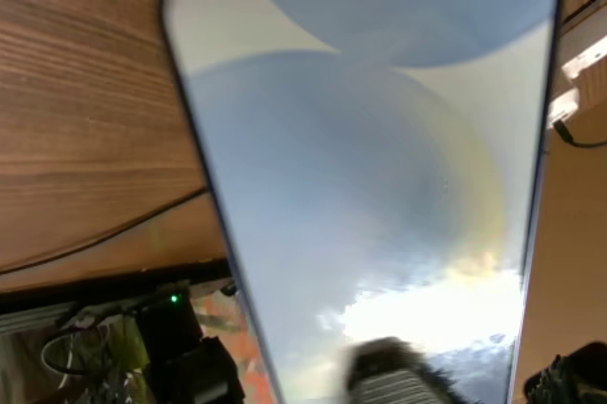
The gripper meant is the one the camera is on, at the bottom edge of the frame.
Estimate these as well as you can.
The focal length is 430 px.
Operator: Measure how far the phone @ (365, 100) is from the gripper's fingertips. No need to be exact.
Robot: 6 centimetres.
